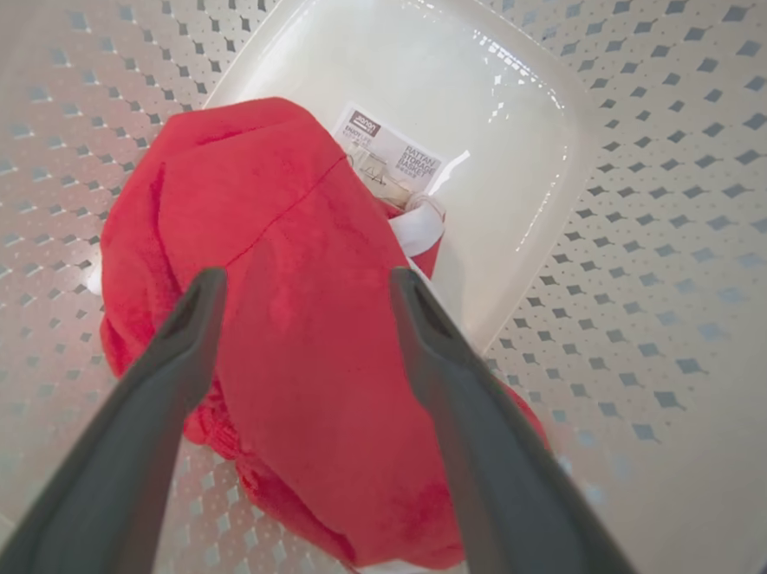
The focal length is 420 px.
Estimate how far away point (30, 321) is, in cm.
16.5
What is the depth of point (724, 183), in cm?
13.5
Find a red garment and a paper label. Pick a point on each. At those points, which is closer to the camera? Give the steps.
Red garment: at (247, 200), depth ≈ 17.0 cm
Paper label: at (397, 168), depth ≈ 22.3 cm
Compare the depths: 17.0 < 22.3
Answer: red garment
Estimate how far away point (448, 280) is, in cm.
22.5
